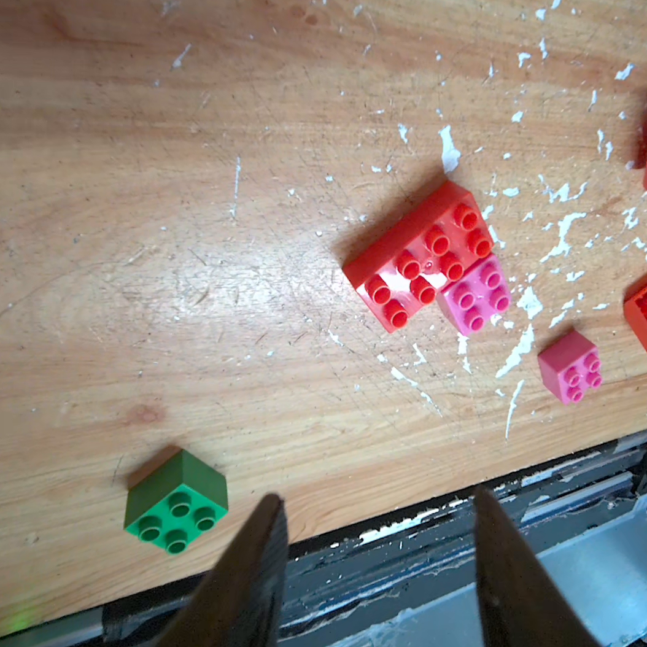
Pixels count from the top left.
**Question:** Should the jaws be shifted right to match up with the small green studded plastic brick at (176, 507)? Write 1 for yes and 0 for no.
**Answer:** 0

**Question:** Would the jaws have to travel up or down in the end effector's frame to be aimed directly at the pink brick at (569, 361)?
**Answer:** down

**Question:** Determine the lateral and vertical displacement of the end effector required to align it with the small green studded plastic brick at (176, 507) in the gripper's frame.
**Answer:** left by 8.6 cm, then down by 7.7 cm

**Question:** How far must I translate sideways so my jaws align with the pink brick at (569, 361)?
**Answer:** right by 12.4 cm

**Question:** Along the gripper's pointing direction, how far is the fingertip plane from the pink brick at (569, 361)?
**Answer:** about 14.8 cm

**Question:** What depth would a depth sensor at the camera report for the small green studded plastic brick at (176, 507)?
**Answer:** about 18.0 cm

